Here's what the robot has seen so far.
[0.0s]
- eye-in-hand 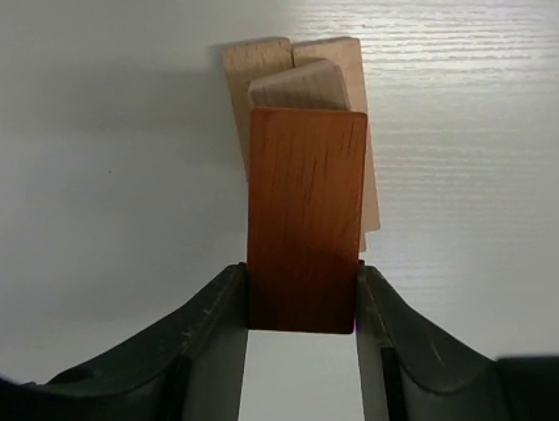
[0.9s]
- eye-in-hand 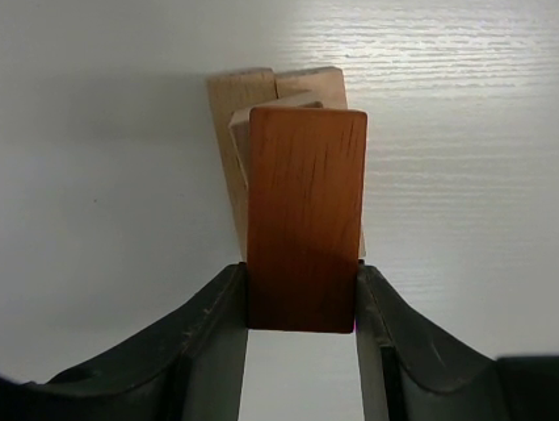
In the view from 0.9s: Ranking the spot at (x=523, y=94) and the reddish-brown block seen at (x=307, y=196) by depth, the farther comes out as the spot at (x=523, y=94).
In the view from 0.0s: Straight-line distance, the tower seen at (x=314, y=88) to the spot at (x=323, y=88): 3 millimetres.
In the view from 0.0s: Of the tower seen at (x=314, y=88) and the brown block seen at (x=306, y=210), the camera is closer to the brown block.
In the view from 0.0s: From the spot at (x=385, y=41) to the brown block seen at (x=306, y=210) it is 96 millimetres.
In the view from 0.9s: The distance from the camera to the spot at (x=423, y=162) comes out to 209 millimetres.
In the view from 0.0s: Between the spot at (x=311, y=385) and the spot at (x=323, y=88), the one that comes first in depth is the spot at (x=323, y=88).
